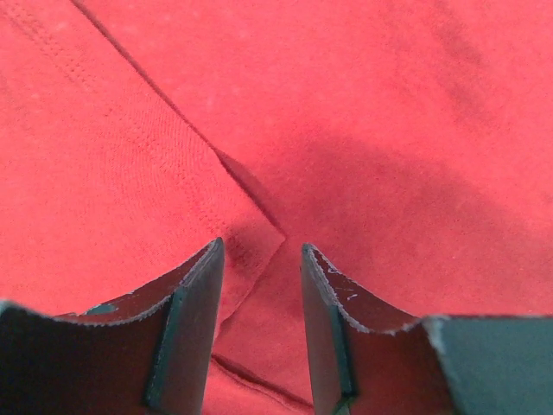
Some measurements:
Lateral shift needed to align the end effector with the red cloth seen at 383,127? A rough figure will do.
6 cm right

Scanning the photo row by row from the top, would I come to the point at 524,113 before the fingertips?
yes

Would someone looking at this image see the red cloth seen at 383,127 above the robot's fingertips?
yes

